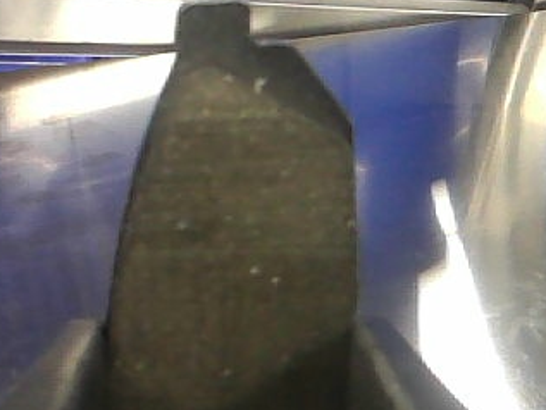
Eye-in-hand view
> Tell me the distance between the camera and the spot at pixel x=243, y=271. Roughly is fine. Say it as you would aloud.
Eleven centimetres.
> Determine whether the spot at pixel x=486, y=393 or the spot at pixel x=217, y=49 is closer to the camera.
The spot at pixel x=217, y=49.
> Of the spot at pixel x=214, y=217 and the spot at pixel x=150, y=0, which lies nearer to the camera?
The spot at pixel x=214, y=217.
> What's the distance to the spot at pixel x=241, y=285 from the camera position? Roughly is fine. Say it as you would aloud.
Eleven centimetres.
